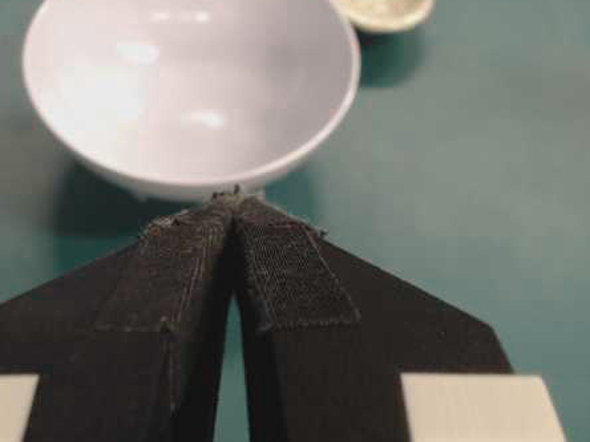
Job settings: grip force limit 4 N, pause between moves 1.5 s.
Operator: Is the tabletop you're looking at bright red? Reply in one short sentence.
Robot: No, the surface is a teal green.
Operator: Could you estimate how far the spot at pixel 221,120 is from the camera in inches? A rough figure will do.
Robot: Estimated at 15 inches.
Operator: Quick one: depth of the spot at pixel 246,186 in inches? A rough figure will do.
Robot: 13 inches from the camera.
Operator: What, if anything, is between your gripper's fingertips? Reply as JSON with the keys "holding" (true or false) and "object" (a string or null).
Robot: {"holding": false, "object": null}
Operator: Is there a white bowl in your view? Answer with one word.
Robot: Yes
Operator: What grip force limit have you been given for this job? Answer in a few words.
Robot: 4 N
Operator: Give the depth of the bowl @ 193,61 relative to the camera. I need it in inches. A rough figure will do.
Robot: The bowl @ 193,61 sits about 16 inches away.
